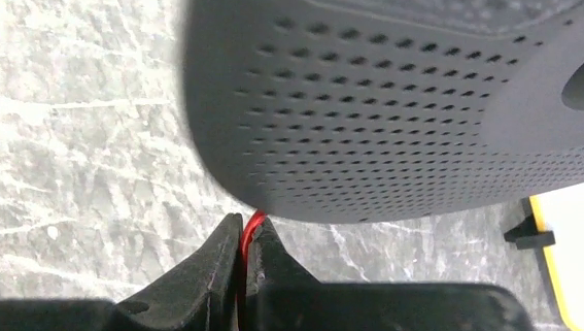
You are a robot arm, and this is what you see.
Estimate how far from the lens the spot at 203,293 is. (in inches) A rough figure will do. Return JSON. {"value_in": 3}
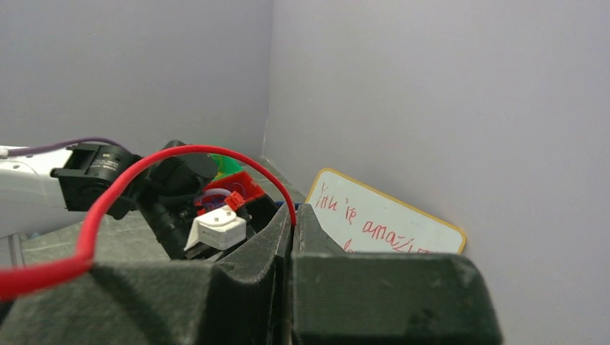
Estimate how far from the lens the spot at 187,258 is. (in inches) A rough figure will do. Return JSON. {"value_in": 15}
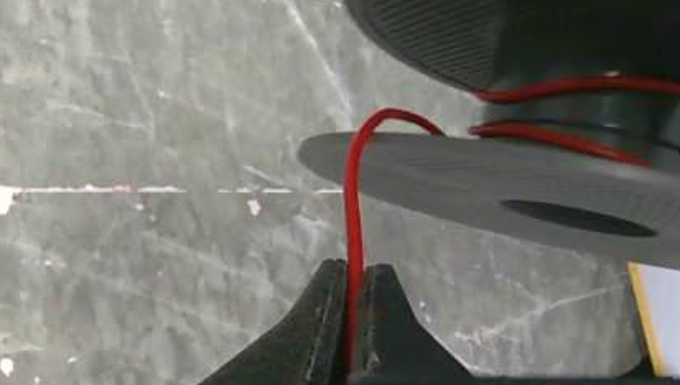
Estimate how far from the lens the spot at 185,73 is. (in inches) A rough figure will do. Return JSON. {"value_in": 15}
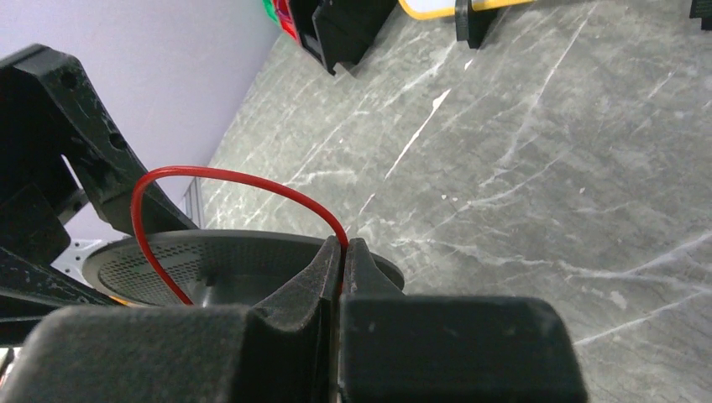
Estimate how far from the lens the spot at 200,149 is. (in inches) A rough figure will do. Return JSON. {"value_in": 31}
